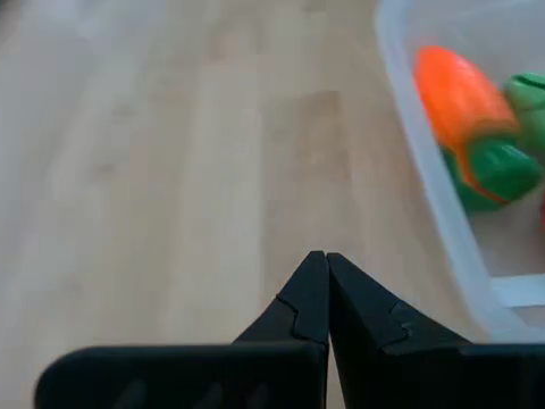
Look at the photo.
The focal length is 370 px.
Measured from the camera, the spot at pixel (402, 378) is 5.0 cm away.
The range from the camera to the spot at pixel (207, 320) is 16.4 cm.
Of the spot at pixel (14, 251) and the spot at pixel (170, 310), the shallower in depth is the spot at pixel (170, 310).
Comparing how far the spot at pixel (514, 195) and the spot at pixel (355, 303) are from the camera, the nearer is the spot at pixel (355, 303).
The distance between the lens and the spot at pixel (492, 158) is 13.3 cm.
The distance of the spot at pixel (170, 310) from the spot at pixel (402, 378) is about 13.9 cm.
